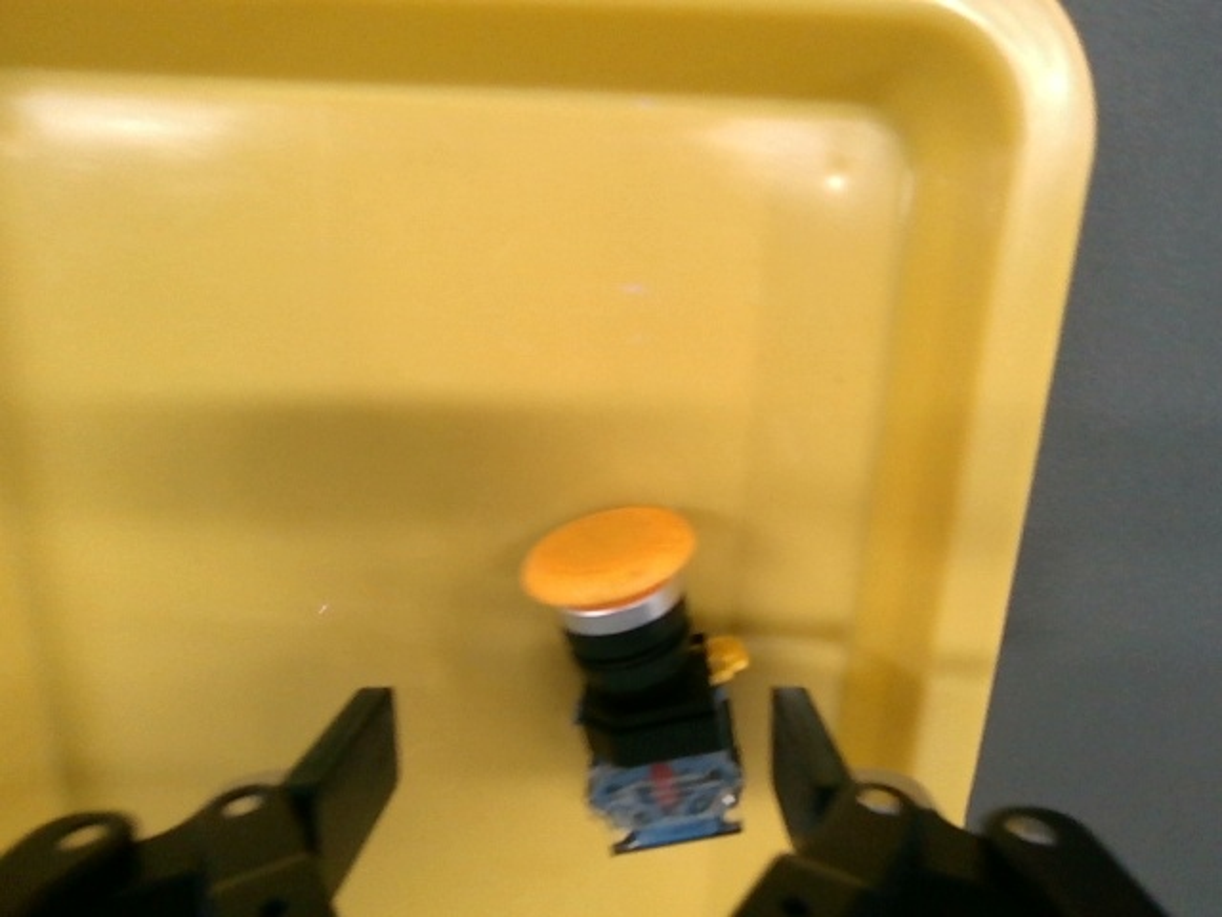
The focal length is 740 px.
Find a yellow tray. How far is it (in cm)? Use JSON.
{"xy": [388, 287], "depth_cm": 17.3}
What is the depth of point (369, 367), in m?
0.18
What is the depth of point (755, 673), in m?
0.20
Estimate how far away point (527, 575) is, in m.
0.16
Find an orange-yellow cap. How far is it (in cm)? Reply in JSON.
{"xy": [608, 558], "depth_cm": 15.7}
